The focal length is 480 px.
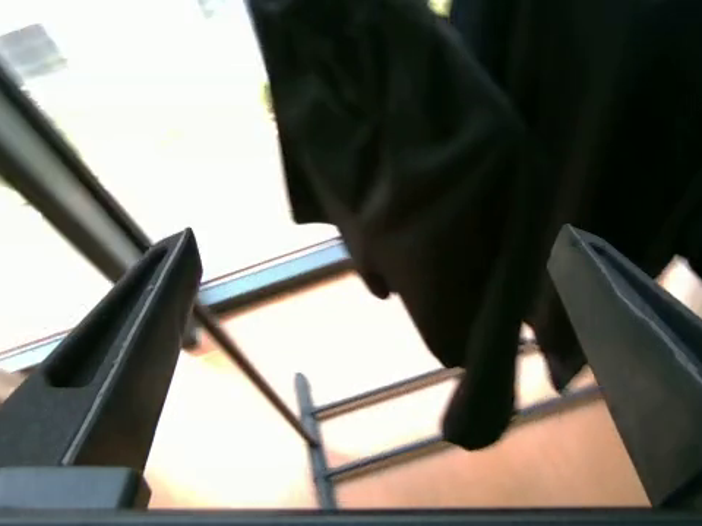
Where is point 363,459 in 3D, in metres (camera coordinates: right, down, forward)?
(0.033, 0.530, 1.277)

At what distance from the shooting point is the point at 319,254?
1.64 m

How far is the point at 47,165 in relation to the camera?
726 millimetres

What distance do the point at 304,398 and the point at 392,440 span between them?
0.28m

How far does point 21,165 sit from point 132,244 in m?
0.30

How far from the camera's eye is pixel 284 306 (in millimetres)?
1637

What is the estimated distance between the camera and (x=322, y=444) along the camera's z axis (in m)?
1.33

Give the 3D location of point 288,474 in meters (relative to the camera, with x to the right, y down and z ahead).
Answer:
(-0.170, 0.578, 1.292)

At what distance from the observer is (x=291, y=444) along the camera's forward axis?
1342 mm

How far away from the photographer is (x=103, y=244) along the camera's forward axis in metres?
0.84

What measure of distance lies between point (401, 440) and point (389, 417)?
2.68 inches

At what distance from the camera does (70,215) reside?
75.7cm

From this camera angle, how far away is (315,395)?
141.4cm

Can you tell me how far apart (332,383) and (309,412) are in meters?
0.12

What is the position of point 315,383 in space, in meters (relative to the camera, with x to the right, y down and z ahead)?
(-0.109, 0.365, 1.436)

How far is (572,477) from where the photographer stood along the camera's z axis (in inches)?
43.36
